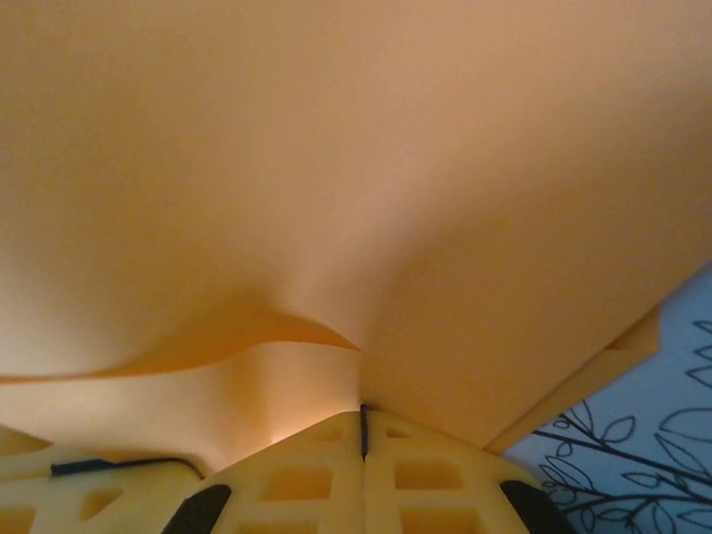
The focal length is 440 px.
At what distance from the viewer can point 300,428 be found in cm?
8.6

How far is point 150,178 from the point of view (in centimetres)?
6.1

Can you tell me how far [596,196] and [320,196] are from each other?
35 mm

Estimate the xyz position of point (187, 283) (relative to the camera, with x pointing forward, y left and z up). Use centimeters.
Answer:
(6.9, 2.7, -0.3)

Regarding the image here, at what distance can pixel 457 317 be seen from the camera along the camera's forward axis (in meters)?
0.063

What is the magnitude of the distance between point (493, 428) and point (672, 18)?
0.057 m

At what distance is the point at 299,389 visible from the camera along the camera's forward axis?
81mm

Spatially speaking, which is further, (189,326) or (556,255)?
(189,326)

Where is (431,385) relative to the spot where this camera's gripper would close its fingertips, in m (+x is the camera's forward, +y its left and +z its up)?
(-0.022, -0.011, 0.016)

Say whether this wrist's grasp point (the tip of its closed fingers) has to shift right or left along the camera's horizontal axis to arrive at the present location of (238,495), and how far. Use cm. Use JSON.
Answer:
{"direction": "left", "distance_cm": 1.8}

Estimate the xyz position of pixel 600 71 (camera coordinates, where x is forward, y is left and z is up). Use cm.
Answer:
(4.1, -2.3, 1.9)

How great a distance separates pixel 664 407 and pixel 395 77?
0.165ft

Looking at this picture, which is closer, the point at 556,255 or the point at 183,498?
the point at 556,255

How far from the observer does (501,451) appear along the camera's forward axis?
70 mm

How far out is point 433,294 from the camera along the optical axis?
63mm

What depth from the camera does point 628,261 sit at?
0.046 metres

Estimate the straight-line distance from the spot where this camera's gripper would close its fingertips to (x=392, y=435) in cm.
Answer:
1.6

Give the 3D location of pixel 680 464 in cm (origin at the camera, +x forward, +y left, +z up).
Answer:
(5.1, -3.8, -2.4)

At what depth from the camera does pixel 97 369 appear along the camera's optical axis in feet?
0.223

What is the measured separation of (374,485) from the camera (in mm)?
63

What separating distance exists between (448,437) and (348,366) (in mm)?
22
